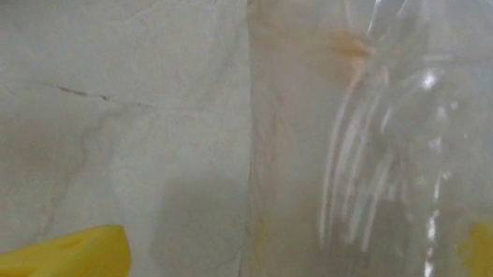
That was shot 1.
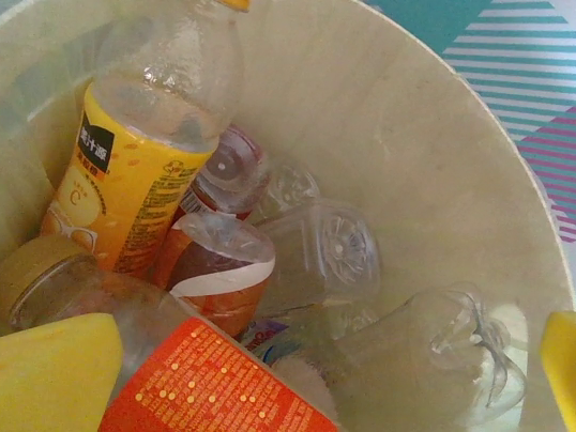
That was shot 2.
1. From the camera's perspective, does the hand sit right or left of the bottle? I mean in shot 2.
right
